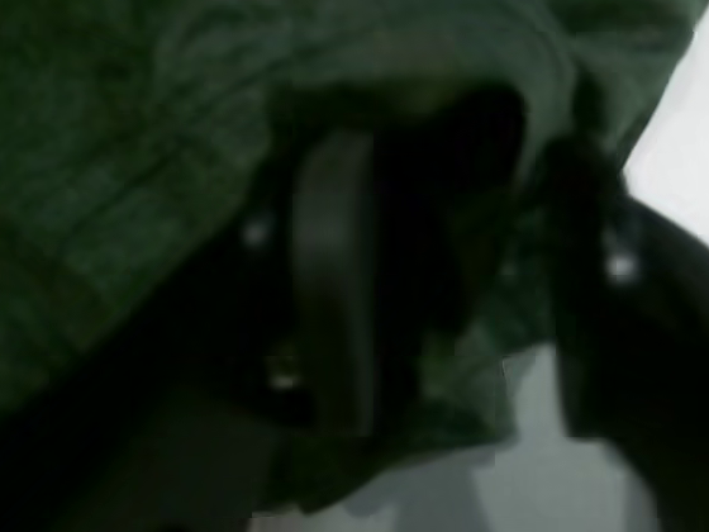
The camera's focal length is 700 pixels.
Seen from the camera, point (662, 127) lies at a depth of 121 millimetres.
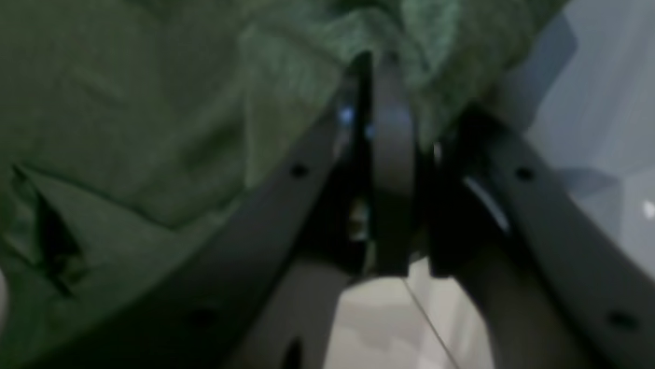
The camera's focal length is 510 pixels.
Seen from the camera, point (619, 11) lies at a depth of 123 millimetres.
